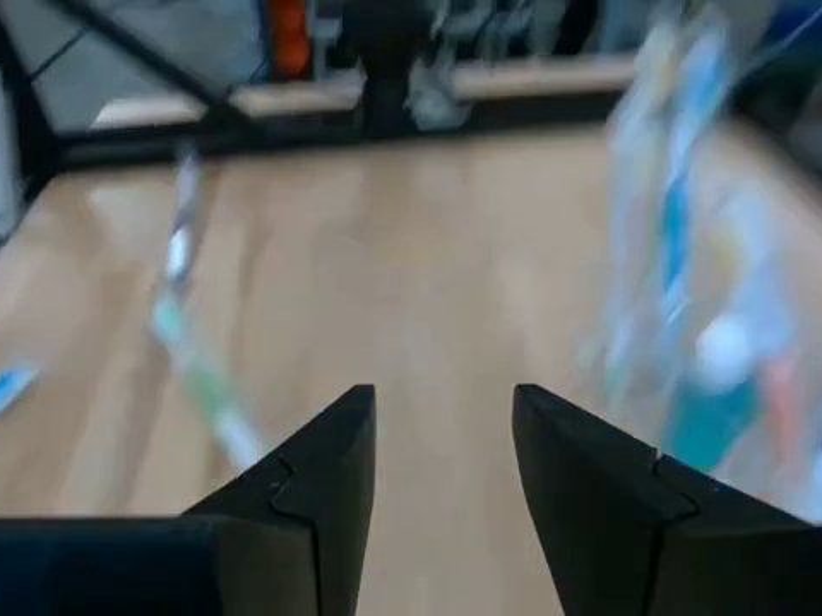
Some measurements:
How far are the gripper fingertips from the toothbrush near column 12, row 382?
346 millimeters
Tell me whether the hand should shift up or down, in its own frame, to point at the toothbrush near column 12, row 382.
down
